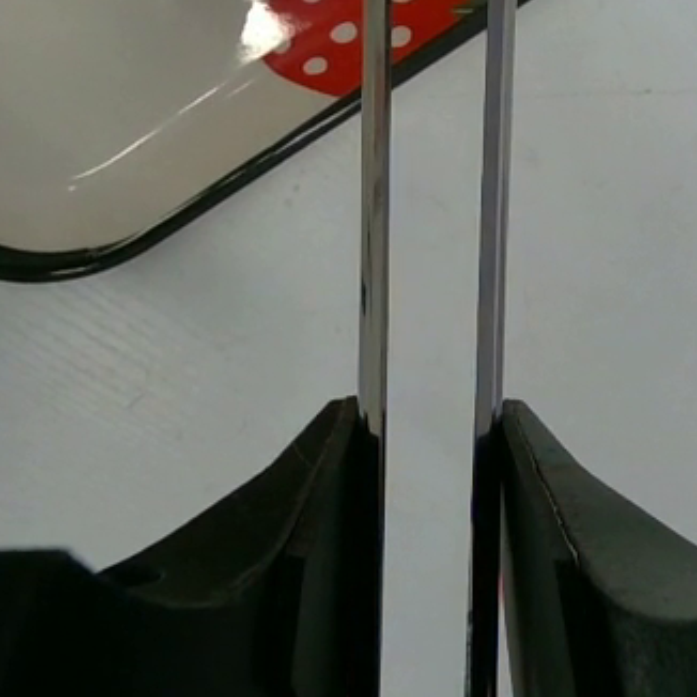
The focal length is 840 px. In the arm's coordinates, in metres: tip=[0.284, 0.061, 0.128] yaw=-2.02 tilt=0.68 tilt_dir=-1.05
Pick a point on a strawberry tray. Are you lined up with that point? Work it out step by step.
Strawberry tray: at (37, 73)
Where the gripper would land if lowered straight down: (264, 231)
Error right in the image: about -0.056 m
Error up in the image: about 0.049 m
Image right, in the arm's axes = (cos(yaw), sin(yaw)) = (cos(-2.02), sin(-2.02)) = (-0.434, -0.901)
Image up, in the arm's axes = (-sin(yaw), cos(yaw)) = (0.901, -0.434)
Move = error right * image right + error up * image up = -0.056 * (-0.434, -0.901) + 0.049 * (0.901, -0.434) = (0.068, 0.029) m
Goal = tip + move = (0.284, 0.061) + (0.068, 0.029) = (0.352, 0.090) m
Distance to move = sqrt(0.068^2 + 0.029^2) = 0.074 m
Lined up (within 0.02 m)? 0.074 >= 0.02, so no
